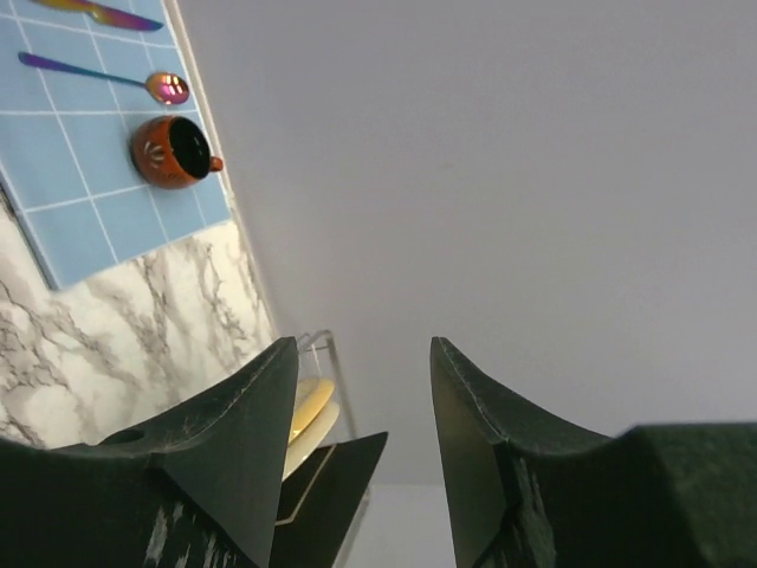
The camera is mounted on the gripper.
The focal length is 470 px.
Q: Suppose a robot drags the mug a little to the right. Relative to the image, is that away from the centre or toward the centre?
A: toward the centre
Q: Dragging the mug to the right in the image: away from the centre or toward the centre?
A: toward the centre
